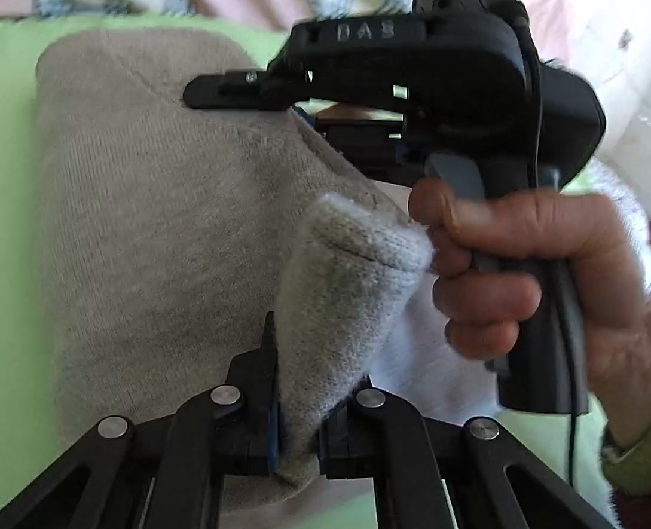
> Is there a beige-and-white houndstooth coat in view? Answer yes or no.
no
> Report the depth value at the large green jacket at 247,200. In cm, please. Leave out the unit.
large green jacket not found
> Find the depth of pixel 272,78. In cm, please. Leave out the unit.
13.6
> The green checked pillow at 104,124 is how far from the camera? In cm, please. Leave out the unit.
green checked pillow not visible
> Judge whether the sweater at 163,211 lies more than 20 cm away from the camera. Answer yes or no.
no
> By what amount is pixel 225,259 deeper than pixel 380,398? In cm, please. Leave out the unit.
5.4
